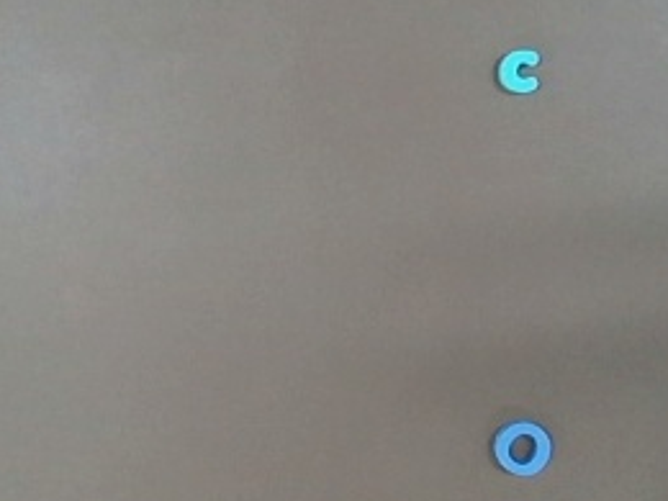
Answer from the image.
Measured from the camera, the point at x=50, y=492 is 60cm away.
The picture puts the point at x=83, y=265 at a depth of 59cm.
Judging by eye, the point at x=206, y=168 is 59cm from the camera.
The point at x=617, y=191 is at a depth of 60cm.
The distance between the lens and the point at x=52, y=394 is 60cm.
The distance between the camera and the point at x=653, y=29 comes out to 59cm.
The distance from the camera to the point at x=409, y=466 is 61cm.
